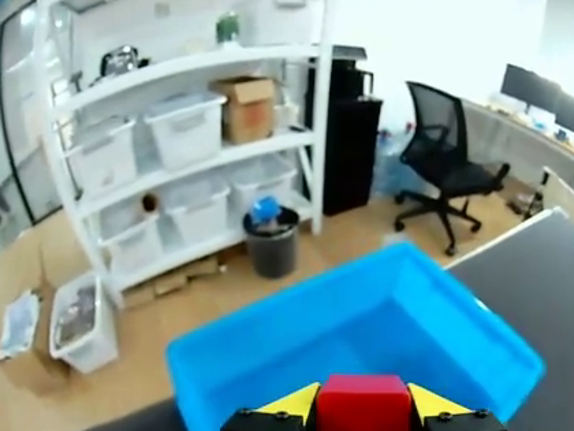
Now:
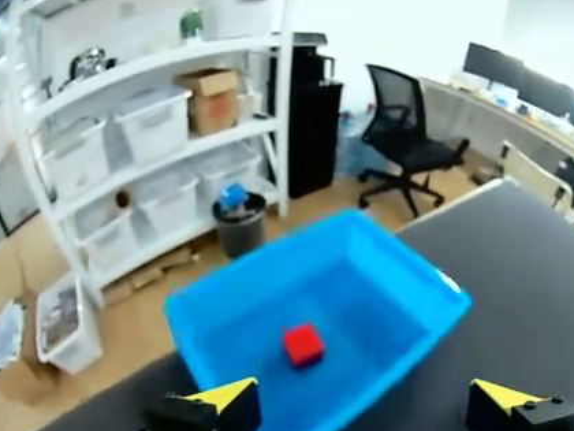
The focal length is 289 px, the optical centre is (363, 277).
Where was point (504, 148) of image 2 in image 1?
[545, 174]
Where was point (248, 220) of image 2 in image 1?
[279, 236]
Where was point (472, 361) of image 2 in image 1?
[527, 425]
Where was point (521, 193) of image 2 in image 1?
[570, 227]
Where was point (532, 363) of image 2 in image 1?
out of view
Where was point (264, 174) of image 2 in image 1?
[298, 189]
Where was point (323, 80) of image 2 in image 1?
[362, 95]
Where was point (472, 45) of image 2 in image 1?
[509, 67]
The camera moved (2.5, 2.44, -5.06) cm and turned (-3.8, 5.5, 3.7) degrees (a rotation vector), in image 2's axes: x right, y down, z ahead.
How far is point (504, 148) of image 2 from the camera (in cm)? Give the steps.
Same point in image 1: (545, 174)
Lens distortion: too large to triangulate
Depth by eye ≈ 128.3 cm
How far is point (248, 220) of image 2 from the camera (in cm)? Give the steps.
Same point in image 1: (279, 236)
Lens distortion: too large to triangulate
Depth by eye ≈ 114.3 cm
